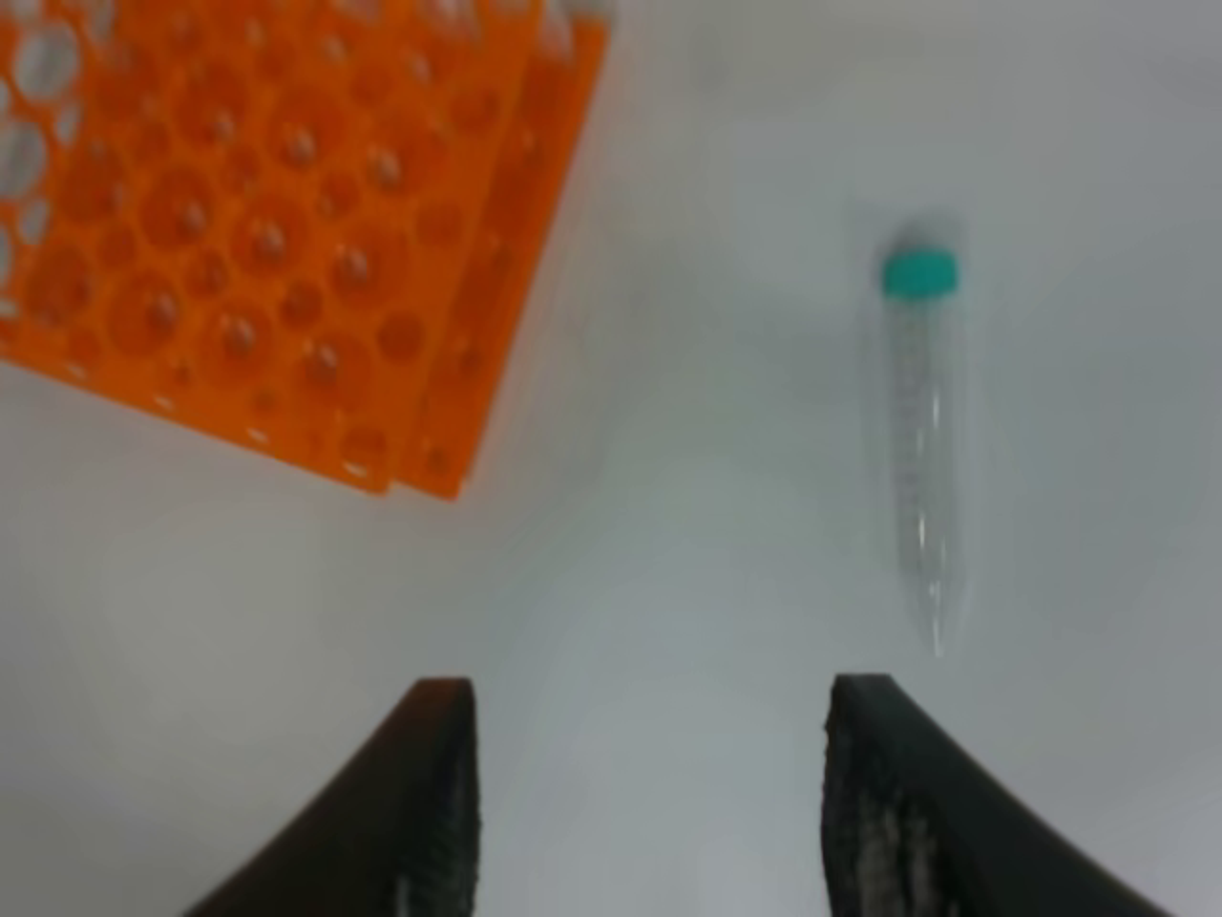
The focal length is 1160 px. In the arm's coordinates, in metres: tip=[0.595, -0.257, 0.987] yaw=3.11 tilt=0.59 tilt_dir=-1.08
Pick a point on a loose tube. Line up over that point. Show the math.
Loose tube: pixel (927, 461)
Where the gripper would land: (851, 645)
Error right in the picture ≈ 0.023 m
Error up in the picture ≈ 0.055 m
Picture right, in the arm's axes = (cos(yaw), sin(yaw)) = (cos(3.11), sin(3.11)) = (-1.000, 0.032)
Picture up, in the arm's axes = (-sin(yaw), cos(yaw)) = (-0.032, -1.000)
Move = error right × picture right + error up × picture up = 0.023 × (-1.000, 0.032) + 0.055 × (-0.032, -1.000) = (-0.025, -0.054) m
New position = tip + move = (0.595, -0.257) + (-0.025, -0.054) = (0.570, -0.311) m
Length of the move = √((-0.025)² + (-0.054)²) = 0.060 m
Lined up already (within 0.02 m)? 0.060 ≥ 0.02, so no
